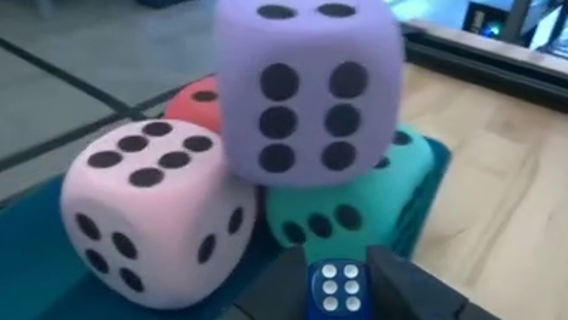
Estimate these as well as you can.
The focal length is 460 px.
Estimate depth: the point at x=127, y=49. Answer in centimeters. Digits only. 274.8
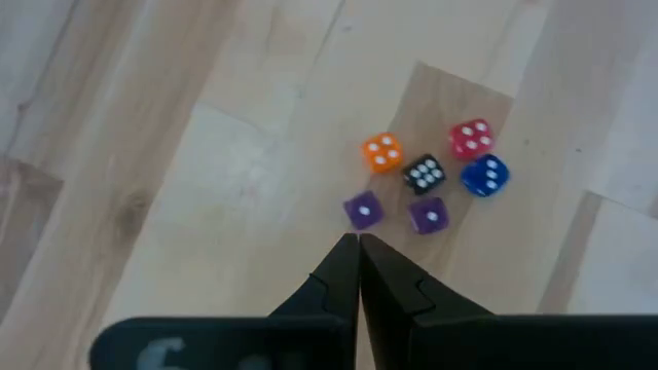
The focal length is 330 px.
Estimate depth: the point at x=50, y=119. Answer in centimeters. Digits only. 15.7
